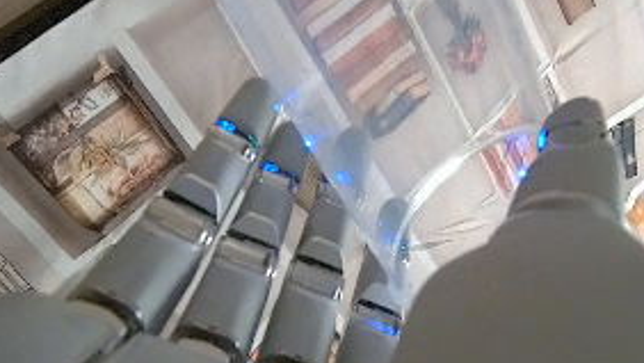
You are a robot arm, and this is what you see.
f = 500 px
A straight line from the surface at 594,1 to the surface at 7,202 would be 0.847 metres long.
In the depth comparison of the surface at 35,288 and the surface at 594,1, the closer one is the surface at 35,288.
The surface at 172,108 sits 0.615 metres from the camera.
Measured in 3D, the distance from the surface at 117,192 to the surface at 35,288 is 0.128 metres.
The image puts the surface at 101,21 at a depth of 0.581 metres.
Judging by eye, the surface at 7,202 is 0.568 metres from the camera.
